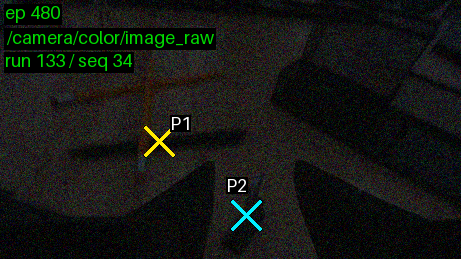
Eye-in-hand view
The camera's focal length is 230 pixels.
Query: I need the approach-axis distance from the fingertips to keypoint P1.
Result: 8.1 cm ahead.
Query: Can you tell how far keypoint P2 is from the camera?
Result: Close to 13.6 cm.
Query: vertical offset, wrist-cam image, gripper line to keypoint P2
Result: Estimate: 3.9 cm down.
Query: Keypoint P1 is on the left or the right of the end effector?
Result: Easy: left.
